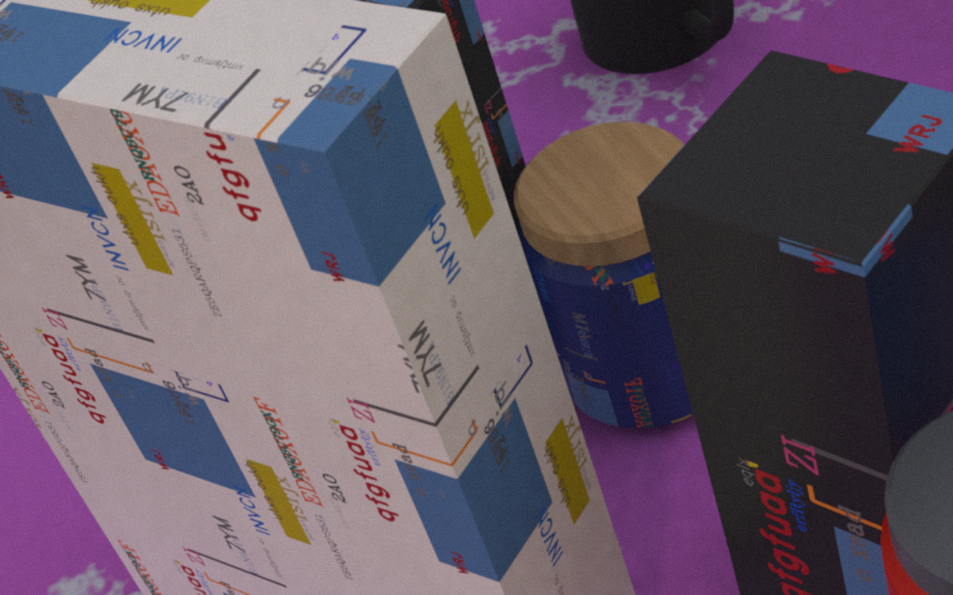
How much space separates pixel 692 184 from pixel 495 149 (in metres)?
0.202

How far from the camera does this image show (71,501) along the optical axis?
741 mm

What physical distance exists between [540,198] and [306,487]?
0.160 meters

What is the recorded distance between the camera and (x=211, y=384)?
52.0 centimetres

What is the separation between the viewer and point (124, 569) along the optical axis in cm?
70.5

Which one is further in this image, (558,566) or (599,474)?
(599,474)

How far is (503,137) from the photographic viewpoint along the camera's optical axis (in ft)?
2.202

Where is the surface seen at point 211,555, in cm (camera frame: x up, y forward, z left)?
(-9.0, 61.6, 9.2)

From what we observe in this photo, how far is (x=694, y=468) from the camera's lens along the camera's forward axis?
66.7 cm

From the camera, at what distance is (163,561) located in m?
0.644

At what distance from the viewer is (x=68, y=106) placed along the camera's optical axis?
0.450m

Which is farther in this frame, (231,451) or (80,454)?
(80,454)

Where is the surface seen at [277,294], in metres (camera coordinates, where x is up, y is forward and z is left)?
(0.001, 0.461, 0.052)

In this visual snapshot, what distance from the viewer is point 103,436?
0.591 meters

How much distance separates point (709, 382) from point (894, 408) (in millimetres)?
61

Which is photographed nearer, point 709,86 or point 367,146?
point 367,146

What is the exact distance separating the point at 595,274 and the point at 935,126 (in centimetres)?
18.5
